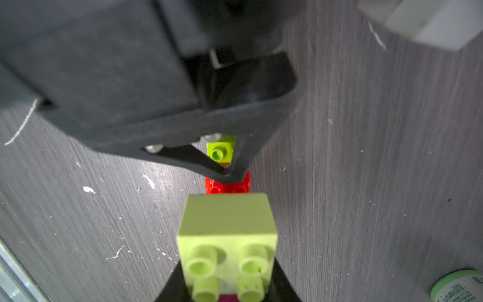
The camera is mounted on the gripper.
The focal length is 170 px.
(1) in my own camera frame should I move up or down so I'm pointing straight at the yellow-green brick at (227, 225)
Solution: up
